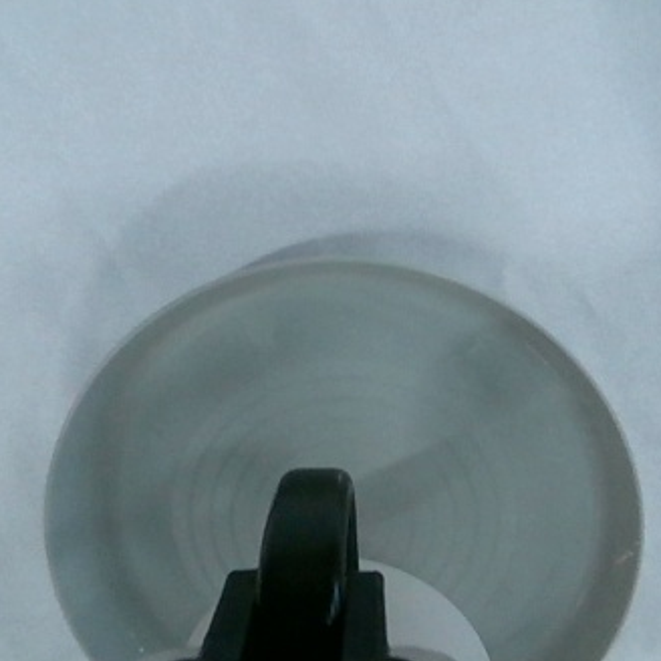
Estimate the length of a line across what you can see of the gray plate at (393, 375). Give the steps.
Actual size ≈ 18.4 cm
Opposite edges: (51, 471), (633, 474)
Size in pixels = √((633 − 51)² + (474 − 471)²) = 582 px
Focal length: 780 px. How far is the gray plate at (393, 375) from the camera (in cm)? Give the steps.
Distance from the camera = focal length × actual size ÷ size in pixels = 780 × 18.4 ÷ 582 = 24.7 cm
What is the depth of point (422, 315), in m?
0.233
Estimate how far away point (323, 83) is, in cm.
22.2
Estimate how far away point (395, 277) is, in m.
0.235
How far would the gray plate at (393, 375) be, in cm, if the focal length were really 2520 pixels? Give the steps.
Distance from the camera = focal length × actual size ÷ size in pixels = 2520 × 18.4 ÷ 582 = 79.7 cm
